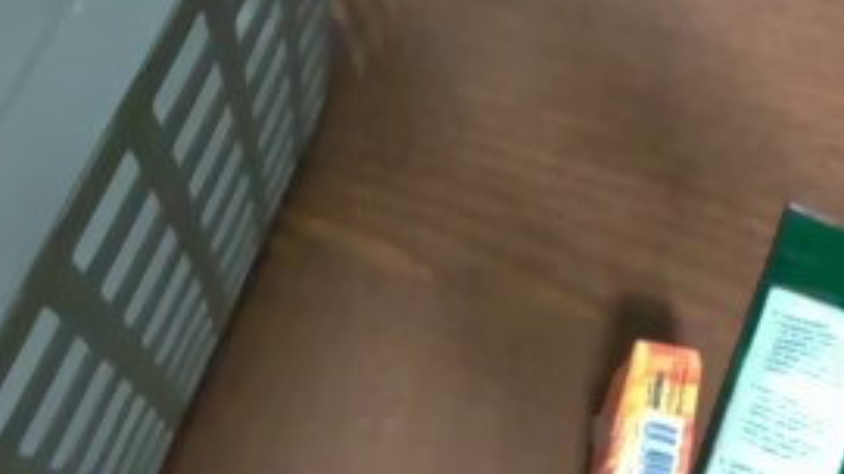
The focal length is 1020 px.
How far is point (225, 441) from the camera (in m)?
0.397
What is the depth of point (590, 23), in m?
0.493
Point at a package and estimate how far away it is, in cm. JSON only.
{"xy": [643, 435], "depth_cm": 36.3}
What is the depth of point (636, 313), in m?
0.436
